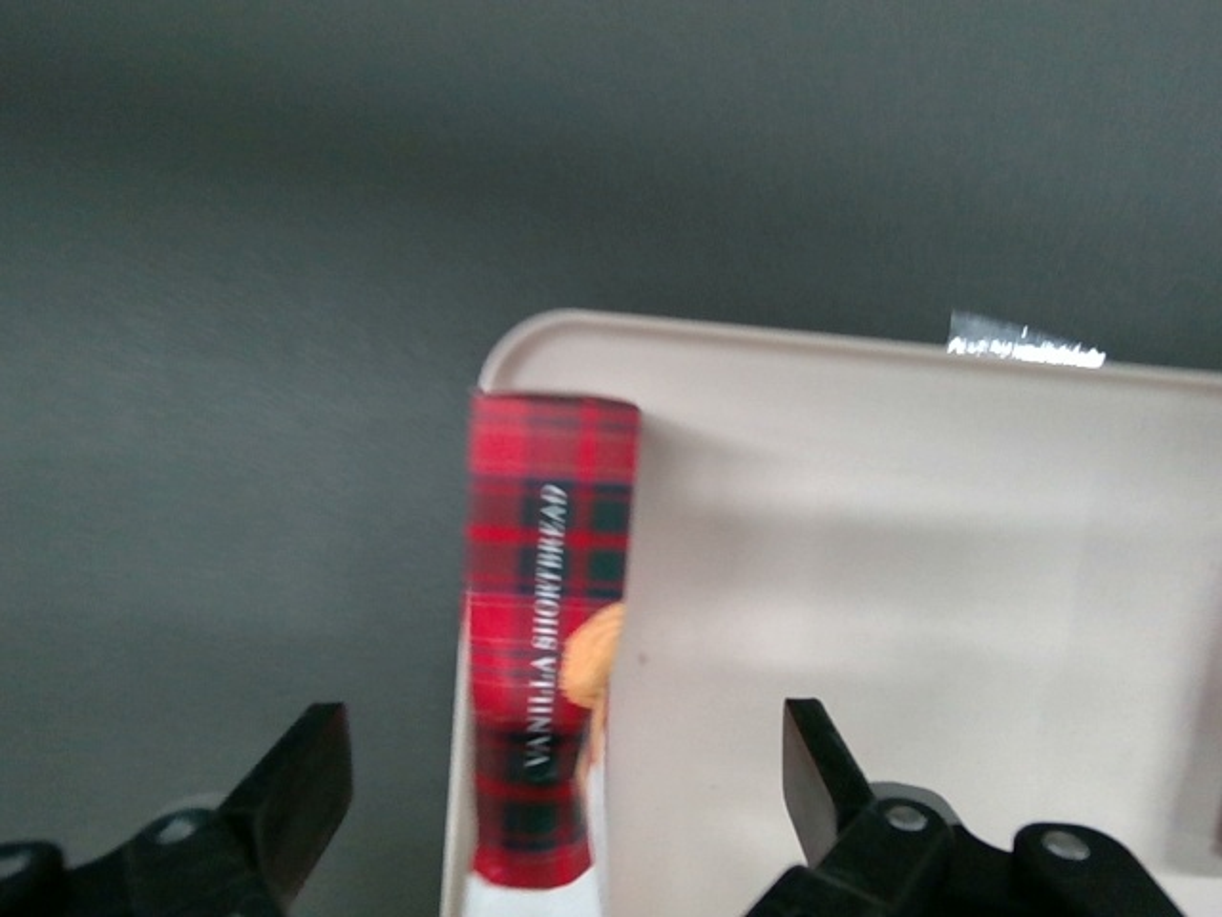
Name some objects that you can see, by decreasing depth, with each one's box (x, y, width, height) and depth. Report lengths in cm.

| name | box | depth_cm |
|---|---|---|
| white plastic tray | [481, 311, 741, 606] | 29.2 |
| clear tape piece | [947, 311, 159, 58] | 28.4 |
| red plaid shortbread box | [466, 394, 174, 494] | 17.9 |

